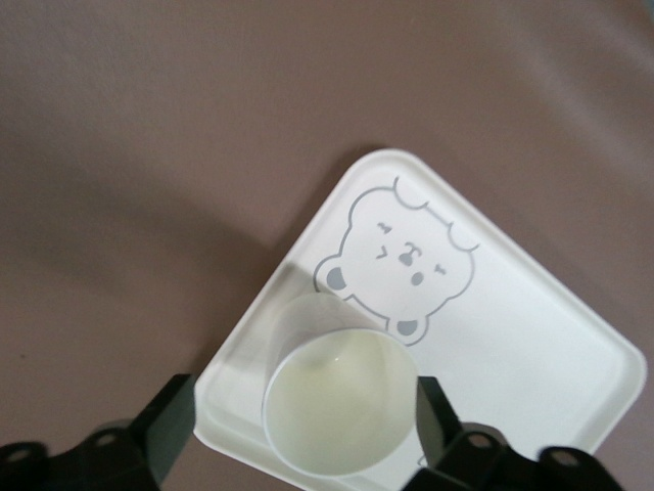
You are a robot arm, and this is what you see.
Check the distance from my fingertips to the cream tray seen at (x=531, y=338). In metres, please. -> My estimate: 0.202 m.
